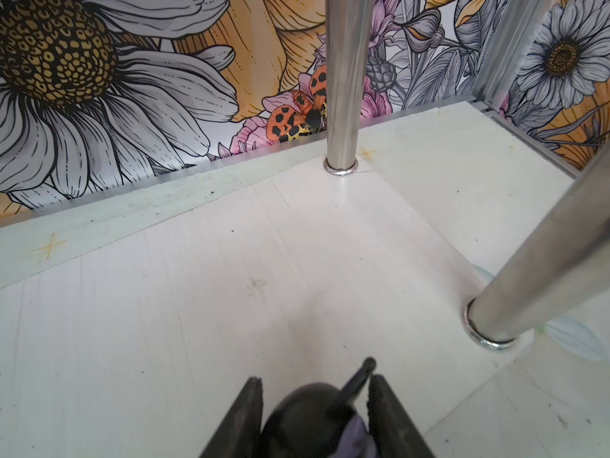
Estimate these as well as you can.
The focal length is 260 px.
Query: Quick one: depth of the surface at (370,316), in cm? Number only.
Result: 15.2
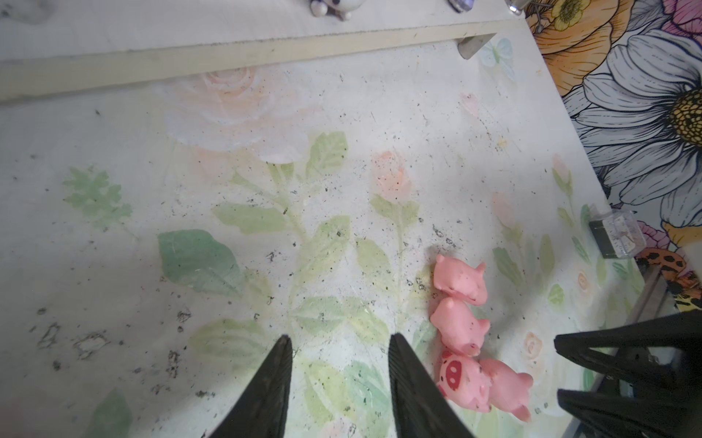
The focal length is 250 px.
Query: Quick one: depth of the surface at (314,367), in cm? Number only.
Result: 15.8
